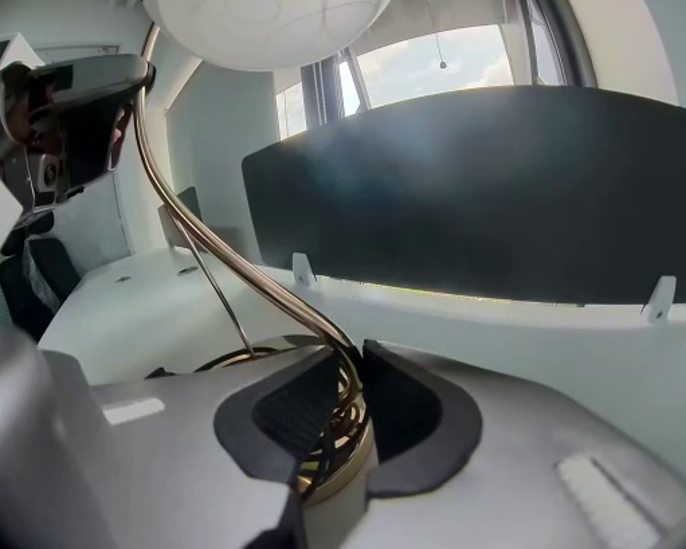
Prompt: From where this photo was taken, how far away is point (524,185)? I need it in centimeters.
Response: 13.8 centimeters

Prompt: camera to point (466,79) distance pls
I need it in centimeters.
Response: 32.1 centimeters

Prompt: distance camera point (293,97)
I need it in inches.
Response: 19.7 inches

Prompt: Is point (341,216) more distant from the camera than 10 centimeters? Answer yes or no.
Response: yes

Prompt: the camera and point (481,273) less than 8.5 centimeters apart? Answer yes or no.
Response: no

